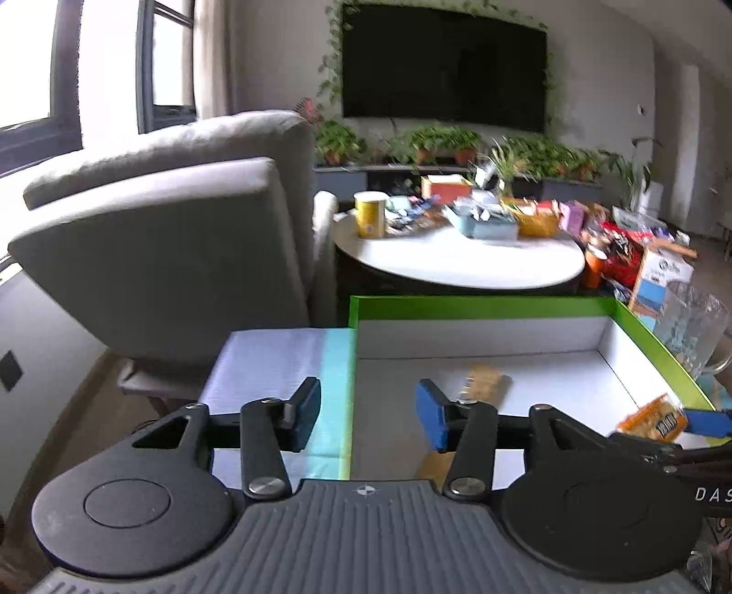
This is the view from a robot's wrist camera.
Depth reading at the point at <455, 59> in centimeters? 191.5 cm
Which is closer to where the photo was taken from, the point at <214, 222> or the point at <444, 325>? The point at <444, 325>
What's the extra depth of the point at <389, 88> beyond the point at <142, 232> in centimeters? 165.6 cm
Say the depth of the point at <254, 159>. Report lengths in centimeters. 40.0 cm
